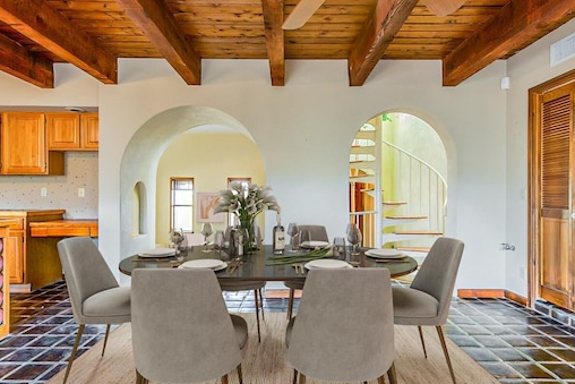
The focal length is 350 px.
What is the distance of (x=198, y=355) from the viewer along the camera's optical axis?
4.79 ft

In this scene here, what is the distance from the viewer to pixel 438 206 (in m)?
5.32

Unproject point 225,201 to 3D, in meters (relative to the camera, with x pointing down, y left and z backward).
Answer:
(0.06, 0.39, -2.25)

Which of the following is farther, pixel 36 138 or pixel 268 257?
pixel 36 138

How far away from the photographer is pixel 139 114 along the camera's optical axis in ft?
13.0

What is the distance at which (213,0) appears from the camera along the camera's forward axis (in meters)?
2.73

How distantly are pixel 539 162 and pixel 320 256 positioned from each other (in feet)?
8.90

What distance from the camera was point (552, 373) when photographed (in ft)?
7.35

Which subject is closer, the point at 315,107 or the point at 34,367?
the point at 34,367

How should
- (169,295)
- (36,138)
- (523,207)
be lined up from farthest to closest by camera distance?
(36,138), (523,207), (169,295)

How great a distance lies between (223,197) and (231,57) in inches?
87.6

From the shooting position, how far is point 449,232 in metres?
4.06

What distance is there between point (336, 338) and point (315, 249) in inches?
41.8

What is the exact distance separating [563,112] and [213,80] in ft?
11.3

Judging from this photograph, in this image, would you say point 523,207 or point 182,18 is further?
point 523,207

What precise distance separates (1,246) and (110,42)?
2114 mm

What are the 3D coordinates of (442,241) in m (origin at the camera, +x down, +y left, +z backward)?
(0.32, -0.99, -2.27)

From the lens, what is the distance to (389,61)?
13.0 ft

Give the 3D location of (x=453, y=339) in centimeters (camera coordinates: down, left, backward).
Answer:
(115, -130, -277)

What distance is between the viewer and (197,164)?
7.14 metres

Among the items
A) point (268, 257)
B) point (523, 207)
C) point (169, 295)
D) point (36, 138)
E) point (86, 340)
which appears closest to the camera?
point (169, 295)

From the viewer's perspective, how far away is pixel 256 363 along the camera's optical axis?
7.81 ft

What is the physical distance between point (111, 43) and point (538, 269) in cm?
480
